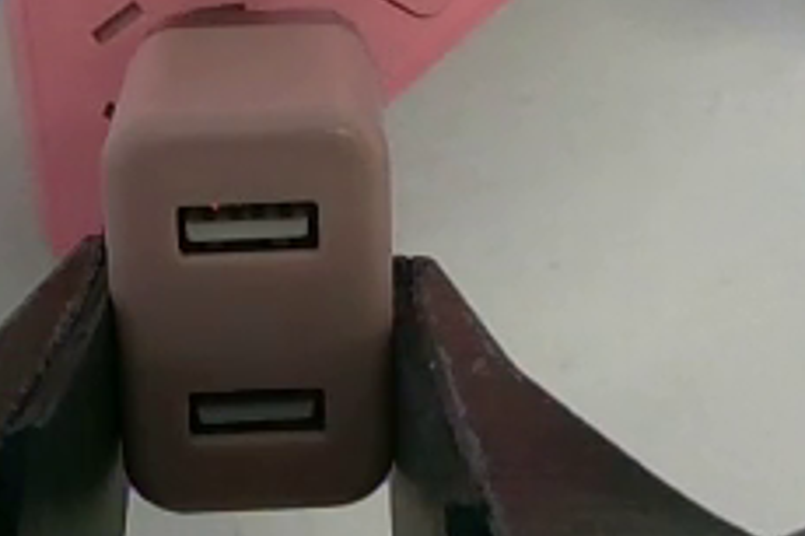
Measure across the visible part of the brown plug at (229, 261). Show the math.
True span: about 2.6 cm
Edge pixels: (110, 267), (390, 255)
Apparent span = sqrt((390 - 110)^2 + (267 - 255)^2) = 280 px
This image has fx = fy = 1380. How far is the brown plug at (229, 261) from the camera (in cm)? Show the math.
Depth = focal length * true span / apparent span = 1380 * 2.6 / 280 = 12.8 cm
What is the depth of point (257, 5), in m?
0.199
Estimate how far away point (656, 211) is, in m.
0.287
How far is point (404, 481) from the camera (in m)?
0.086
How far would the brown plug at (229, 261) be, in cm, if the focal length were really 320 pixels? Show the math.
Depth = focal length * true span / apparent span = 320 * 2.6 / 280 = 3.0 cm
